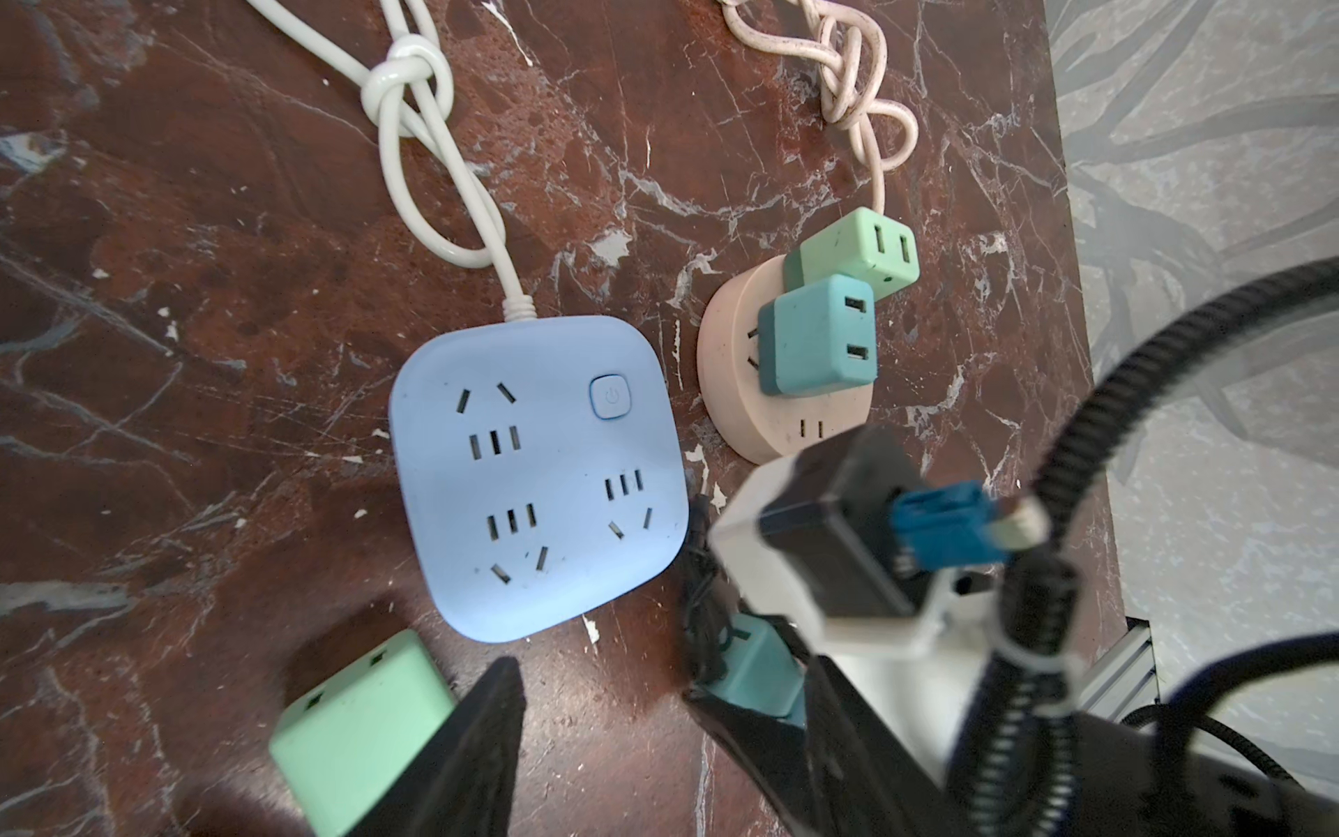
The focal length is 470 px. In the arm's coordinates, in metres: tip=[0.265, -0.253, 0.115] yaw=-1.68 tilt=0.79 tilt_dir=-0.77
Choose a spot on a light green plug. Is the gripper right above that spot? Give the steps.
Light green plug: at (360, 725)
Spot straight below the gripper: (543, 606)
Gap right in the picture ≈ -0.051 m
Gap up in the picture ≈ -0.026 m
Picture right, in the arm's axes = (cos(yaw), sin(yaw)) = (cos(-1.68), sin(-1.68)) = (-0.109, -0.994)
Picture up, in the arm's axes = (-sin(yaw), cos(yaw)) = (0.994, -0.109)
Move = gap right × picture right + gap up × picture up = -0.051 × (-0.109, -0.994) + (-0.026) × (0.994, -0.109) = (-0.020, 0.054) m
Target = tip + move = (0.265, -0.253) + (-0.020, 0.054) = (0.245, -0.199) m
Distance to move = √((-0.020)² + 0.054²) = 0.058 m
Lined up (within 0.02 m)? 0.058 ≥ 0.02, so no
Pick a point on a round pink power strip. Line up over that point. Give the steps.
Round pink power strip: at (769, 425)
Spot straight below the gripper: (543, 606)
Gap right in the picture ≈ 0.105 m
Gap up in the picture ≈ 0.063 m
Picture right, in the arm's axes = (cos(yaw), sin(yaw)) = (cos(-1.68), sin(-1.68)) = (-0.109, -0.994)
Picture up, in the arm's axes = (-sin(yaw), cos(yaw)) = (0.994, -0.109)
Move = gap right × picture right + gap up × picture up = 0.105 × (-0.109, -0.994) + 0.063 × (0.994, -0.109) = (0.051, -0.111) m
Target = tip + move = (0.265, -0.253) + (0.051, -0.111) = (0.316, -0.364) m
Distance to move = √(0.051² + (-0.111)²) = 0.122 m
Lined up before the move (within 0.02 m)? 0.122 ≥ 0.02, so no
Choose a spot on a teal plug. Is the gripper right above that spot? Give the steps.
Teal plug: at (816, 326)
Spot straight below the gripper: (543, 606)
Gap right in the picture ≈ 0.095 m
Gap up in the picture ≈ 0.096 m
Picture right, in the arm's axes = (cos(yaw), sin(yaw)) = (cos(-1.68), sin(-1.68)) = (-0.109, -0.994)
Picture up, in the arm's axes = (-sin(yaw), cos(yaw)) = (0.994, -0.109)
Move = gap right × picture right + gap up × picture up = 0.095 × (-0.109, -0.994) + 0.096 × (0.994, -0.109) = (0.085, -0.105) m
Target = tip + move = (0.265, -0.253) + (0.085, -0.105) = (0.350, -0.358) m
Distance to move = √(0.085² + (-0.105)²) = 0.135 m
Lined up (within 0.02 m)? 0.135 ≥ 0.02, so no
